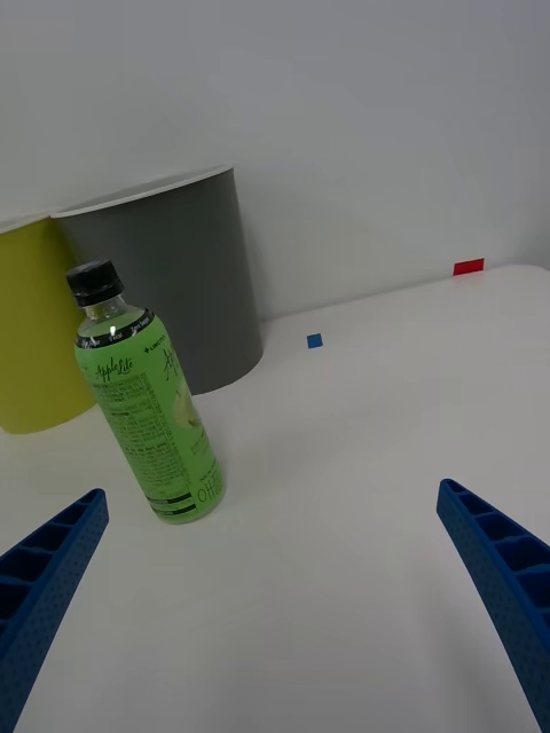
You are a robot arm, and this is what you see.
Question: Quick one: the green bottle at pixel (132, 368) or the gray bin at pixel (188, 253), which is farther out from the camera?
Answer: gray bin

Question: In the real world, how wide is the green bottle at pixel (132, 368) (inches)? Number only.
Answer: 2.4

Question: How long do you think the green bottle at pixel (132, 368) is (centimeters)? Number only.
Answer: 20.5

